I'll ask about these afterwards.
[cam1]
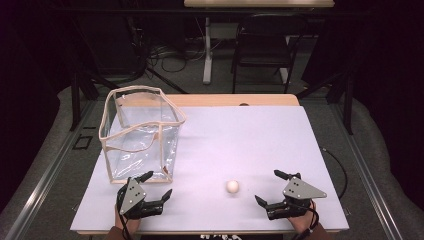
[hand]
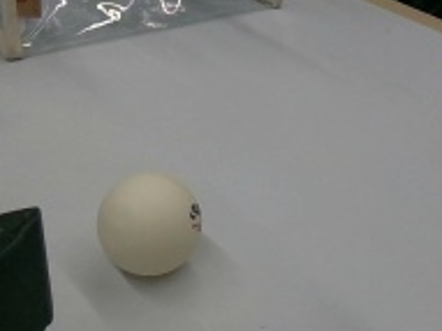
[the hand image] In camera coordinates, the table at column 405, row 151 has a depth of 29.4 cm.
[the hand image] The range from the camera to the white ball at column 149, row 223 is 18.0 cm.
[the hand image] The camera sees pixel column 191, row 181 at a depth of 25.4 cm.
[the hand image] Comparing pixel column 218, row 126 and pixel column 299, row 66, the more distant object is pixel column 299, row 66.
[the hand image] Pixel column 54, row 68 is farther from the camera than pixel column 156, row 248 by 15.7 cm.
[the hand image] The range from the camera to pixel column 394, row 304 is 20.0 cm.
